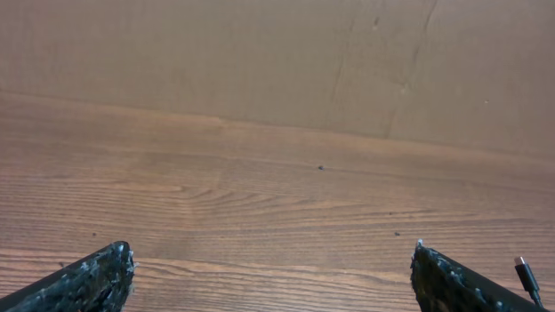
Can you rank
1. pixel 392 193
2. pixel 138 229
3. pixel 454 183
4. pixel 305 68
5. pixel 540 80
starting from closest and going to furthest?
1. pixel 138 229
2. pixel 392 193
3. pixel 454 183
4. pixel 305 68
5. pixel 540 80

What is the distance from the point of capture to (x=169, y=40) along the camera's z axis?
1.777ft

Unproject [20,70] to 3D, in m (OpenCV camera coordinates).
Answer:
(-0.500, -0.166, 0.555)

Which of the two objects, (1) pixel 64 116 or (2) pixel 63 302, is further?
(1) pixel 64 116

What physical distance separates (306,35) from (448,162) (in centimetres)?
38.4

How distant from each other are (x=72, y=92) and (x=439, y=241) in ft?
2.308

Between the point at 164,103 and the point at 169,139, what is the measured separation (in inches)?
5.31

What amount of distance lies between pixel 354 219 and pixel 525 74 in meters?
0.540

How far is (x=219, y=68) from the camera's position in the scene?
572 millimetres

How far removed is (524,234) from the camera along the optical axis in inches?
16.40

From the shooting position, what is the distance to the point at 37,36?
52.6 centimetres

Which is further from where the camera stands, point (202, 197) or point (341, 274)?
point (202, 197)

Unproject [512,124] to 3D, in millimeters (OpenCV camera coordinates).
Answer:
(545, -74, 665)

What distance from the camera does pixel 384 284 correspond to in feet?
0.996

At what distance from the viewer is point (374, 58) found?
0.577 metres

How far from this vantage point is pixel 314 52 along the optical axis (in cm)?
56.6

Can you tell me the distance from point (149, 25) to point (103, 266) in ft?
1.824

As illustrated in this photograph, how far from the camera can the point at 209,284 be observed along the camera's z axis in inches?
10.79

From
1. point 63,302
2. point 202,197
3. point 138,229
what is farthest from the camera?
point 202,197

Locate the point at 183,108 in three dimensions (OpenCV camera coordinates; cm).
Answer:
(-19.8, -10.1, 60.8)

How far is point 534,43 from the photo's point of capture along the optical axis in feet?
1.895

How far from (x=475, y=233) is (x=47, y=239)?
0.523 metres

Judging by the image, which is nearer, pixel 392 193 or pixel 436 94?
pixel 392 193
